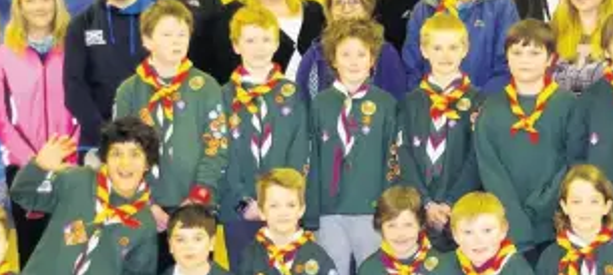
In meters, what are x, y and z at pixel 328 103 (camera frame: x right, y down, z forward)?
(0.07, -0.11, 3.94)

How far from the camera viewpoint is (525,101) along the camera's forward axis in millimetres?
3816

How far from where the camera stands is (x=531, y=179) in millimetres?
3804

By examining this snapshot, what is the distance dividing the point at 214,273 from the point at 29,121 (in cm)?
96

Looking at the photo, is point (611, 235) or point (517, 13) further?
point (517, 13)

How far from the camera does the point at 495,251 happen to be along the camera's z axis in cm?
361

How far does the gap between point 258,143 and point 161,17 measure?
1.67ft

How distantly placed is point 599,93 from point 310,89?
95cm

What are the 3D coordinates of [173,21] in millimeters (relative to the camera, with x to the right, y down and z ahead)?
(-420, -370, 3889)

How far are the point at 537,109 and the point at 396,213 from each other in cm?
56

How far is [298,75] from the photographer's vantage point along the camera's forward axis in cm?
413

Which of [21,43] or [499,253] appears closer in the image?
[499,253]

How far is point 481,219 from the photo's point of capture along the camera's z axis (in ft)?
11.7

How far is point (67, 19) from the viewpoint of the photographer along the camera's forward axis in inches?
172

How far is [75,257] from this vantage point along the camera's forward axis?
12.7 ft

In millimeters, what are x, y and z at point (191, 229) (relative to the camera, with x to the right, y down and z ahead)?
(-348, 281, 3717)

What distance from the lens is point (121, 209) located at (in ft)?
12.6

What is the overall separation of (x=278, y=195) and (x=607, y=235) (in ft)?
3.28

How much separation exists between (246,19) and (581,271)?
1.32 metres

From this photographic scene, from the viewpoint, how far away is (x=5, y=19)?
7.88 m
